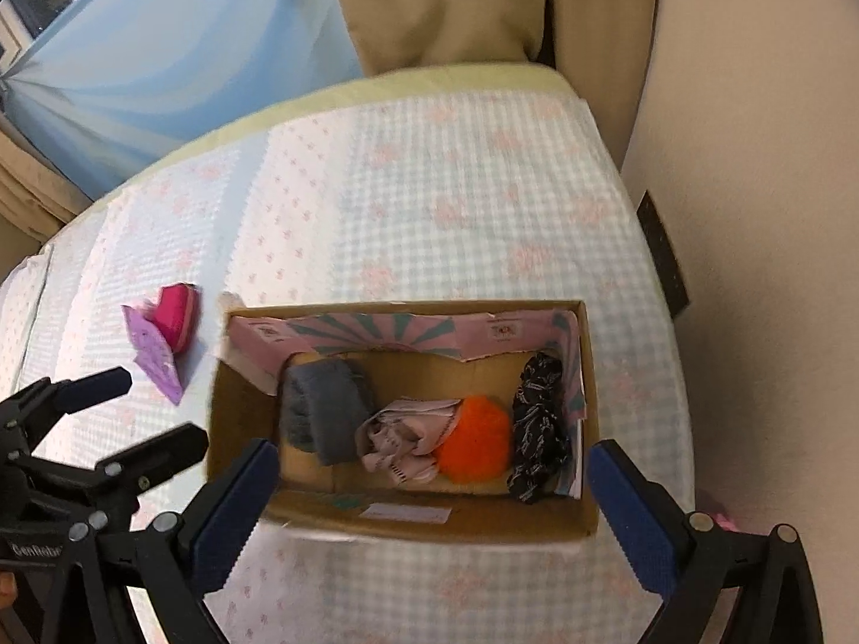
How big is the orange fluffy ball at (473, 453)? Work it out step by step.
Actual span ≈ 7.2 cm
Edge pixels: (458, 484), (500, 404)
Apparent span = √((500 - 458)² + (484 - 404)²) = 90 px
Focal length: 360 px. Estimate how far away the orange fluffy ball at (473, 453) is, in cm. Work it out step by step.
Distance from the camera = focal length · actual span / apparent span = 360 · 7.2 / 90 = 28.8 cm
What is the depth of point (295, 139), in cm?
52.4
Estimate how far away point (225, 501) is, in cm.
7.5
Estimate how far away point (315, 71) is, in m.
0.71
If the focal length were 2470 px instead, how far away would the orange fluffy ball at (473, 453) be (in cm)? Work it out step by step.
Distance from the camera = focal length · actual span / apparent span = 2470 · 7.2 / 90 = 197.6 cm
